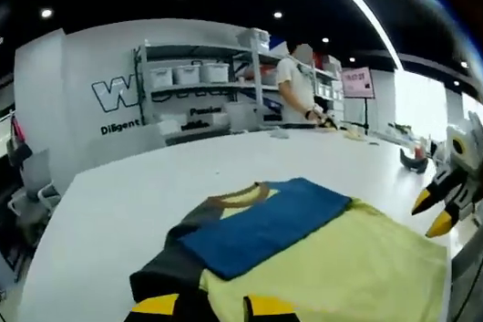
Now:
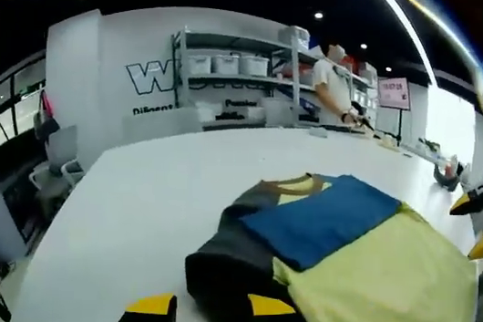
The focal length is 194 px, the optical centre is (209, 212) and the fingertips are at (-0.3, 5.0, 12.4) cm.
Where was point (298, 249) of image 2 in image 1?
[228, 260]
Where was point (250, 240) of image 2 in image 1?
[185, 257]
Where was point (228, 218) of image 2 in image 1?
[172, 238]
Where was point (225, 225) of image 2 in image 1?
[169, 245]
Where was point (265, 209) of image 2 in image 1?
[205, 226]
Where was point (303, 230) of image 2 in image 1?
[237, 241]
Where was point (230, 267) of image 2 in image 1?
[165, 282]
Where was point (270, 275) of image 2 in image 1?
[196, 286]
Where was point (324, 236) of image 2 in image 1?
[258, 245]
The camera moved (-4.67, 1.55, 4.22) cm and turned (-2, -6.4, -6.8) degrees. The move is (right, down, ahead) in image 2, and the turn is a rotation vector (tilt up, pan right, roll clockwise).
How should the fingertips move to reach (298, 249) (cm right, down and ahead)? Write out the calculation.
In image 1: (228, 260)
Lens distortion: too large to triangulate
Depth by eye ≈ 17.3 cm
Right of the camera ≈ 8.7 cm
Down from the camera ≈ 3.7 cm
Offset = (right, down, depth) − fingertips = (8.7, 3.7, 17.3) − (-0.3, 5.0, 12.4) = (9.0, -1.3, 4.9) cm
Between the fingers? no
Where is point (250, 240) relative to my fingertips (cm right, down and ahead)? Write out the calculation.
In image 1: (185, 257)
Lens distortion: small
Corrected for the turn = (185, 257) rotated by (2, 6.4, 6.8) degrees = (202, 248)
Parallax in x = 202 − 250 = -48 px
Pixels from centre = 202 − 209 = -7 px
Depth = (focal length × move right − pixels from centre × move ahead) ÷ parallax = (194 × (-4.67) − (-7) × 4.22) ÷ (-48) = (-905.98 − (-29.54)) ÷ (-48) = -876.44 ÷ (-48) = 18.3 cm
Right of the camera = (x − centre x) × depth ÷ focal length = (250 − 209) × 18.3 ÷ 194 = 3.9 cm
Down from the camera = (y − centre y) × depth ÷ focal length = (240 − 212) × 18.3 ÷ 194 = 2.6 cm
Offset = (right, down, depth) − fingertips = (3.9, 2.6, 18.3) − (-0.3, 5.0, 12.4) = (4.2, -2.4, 5.9) cm
Between the fingers? no
